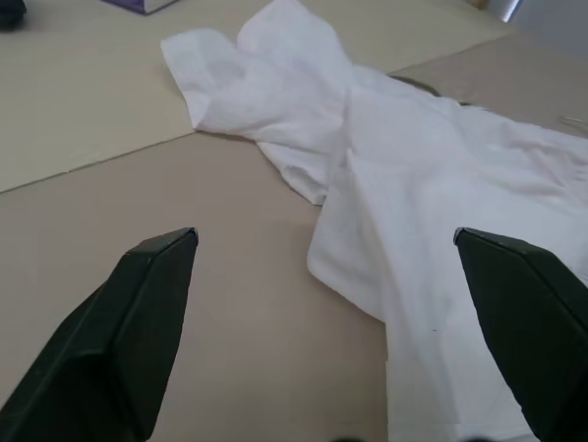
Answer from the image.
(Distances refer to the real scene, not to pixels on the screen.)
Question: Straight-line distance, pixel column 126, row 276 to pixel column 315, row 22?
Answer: 13.1 in or so.

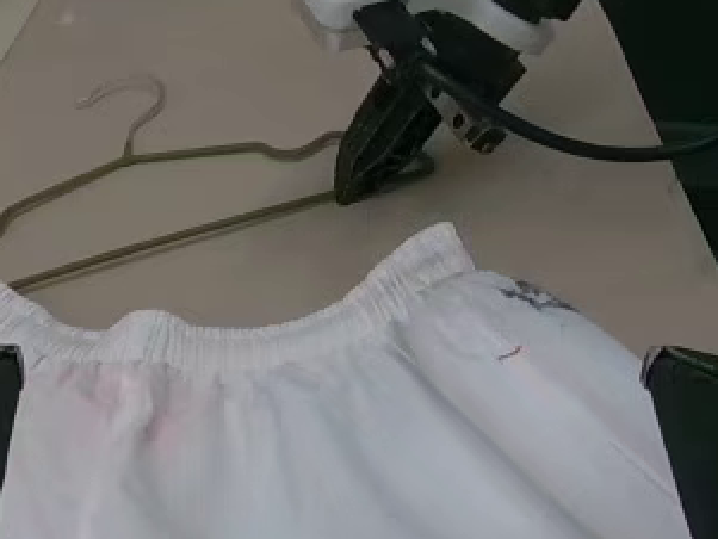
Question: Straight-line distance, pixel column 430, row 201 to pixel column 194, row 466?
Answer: 7.3 in or so.

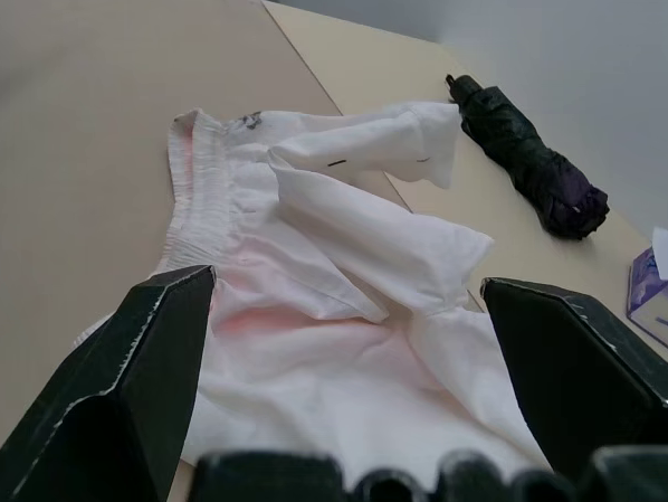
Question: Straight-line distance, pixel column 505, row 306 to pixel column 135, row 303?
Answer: 2.8 in or so.

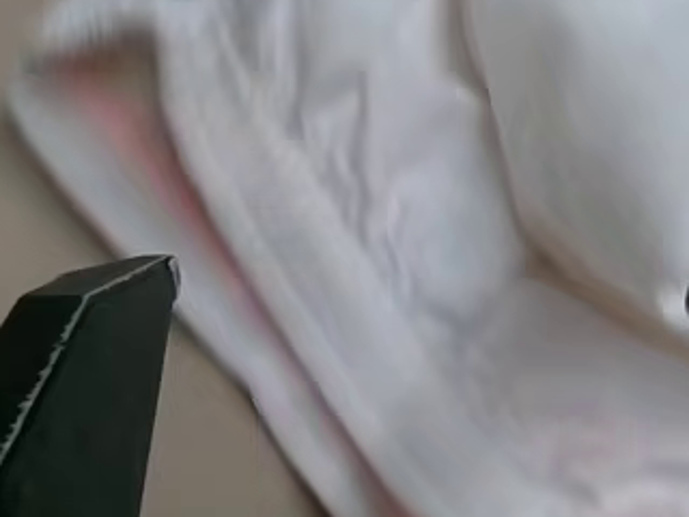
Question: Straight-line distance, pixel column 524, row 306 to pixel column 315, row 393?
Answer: 2.1 in or so.

